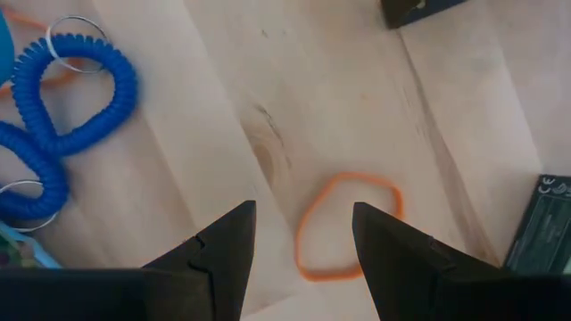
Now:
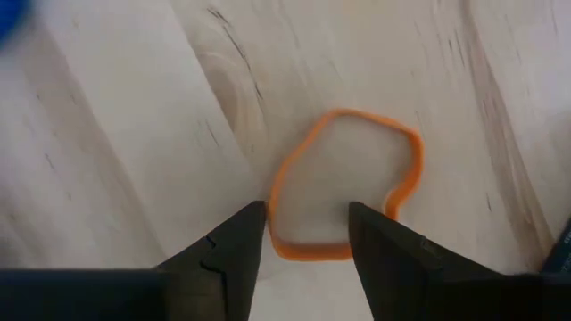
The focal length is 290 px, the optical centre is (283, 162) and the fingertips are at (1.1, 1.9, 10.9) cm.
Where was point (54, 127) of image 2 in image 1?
[143, 184]
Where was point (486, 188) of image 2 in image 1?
[448, 225]
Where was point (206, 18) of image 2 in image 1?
[254, 112]
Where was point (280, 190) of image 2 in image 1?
[304, 230]
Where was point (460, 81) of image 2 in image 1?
[426, 154]
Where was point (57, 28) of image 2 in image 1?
[153, 118]
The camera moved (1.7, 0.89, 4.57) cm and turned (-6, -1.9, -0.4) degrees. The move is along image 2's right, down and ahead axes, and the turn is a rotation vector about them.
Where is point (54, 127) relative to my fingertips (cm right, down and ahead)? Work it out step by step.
Same point in image 1: (143, 184)
Lens distortion: small
With the camera's turn undone = (143, 184) rotated by (6, 1.9, 0.4) degrees = (155, 153)
Disparity in x = 155 - 54 = 101 px
Pixels from centre = 155 - 283 = -128 px
Depth = (focal length * move right - pixels from centre * move ahead) / disparity = (290 * 1.7 - (-128) * 4.57) / 101 = (493 - (-584.96)) / 101 = 1077.96 / 101 = 10.7 cm
Right of the camera ≈ -8.6 cm
Down from the camera ≈ -1.3 cm
Offset = (right, down, depth) - fingertips = (-8.6, -1.3, 10.7) - (1.1, 1.9, 10.9) = (-9.7, -3.2, -0.2) cm
Between the fingers? no
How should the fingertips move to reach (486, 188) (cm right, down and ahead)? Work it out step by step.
Same point in image 1: (448, 225)
Lens distortion: small
With the camera's turn undone = (448, 225) rotated by (6, 1.9, 0.4) degrees = (458, 196)
Disparity in x = 458 - 486 = -28 px
Pixels from centre = 458 - 283 = 175 px
Depth = (focal length * move right - pixels from centre * move ahead) / disparity = (290 * 1.7 - 175 * 4.57) / (-28) = (493 - 799.75) / (-28) = -306.75 / (-28) = 11.0 cm
Right of the camera = (x - centre x) * depth / focal length = (486 - 283) * 11.0 / 290 = 7.7 cm
Down from the camera = (y - centre y) * depth / focal length = (188 - 162) * 11.0 / 290 = 1.0 cm
Offset = (right, down, depth) - fingertips = (7.7, 1.0, 11.0) - (1.1, 1.9, 10.9) = (6.6, -0.9, 0.1) cm
Between the fingers? no
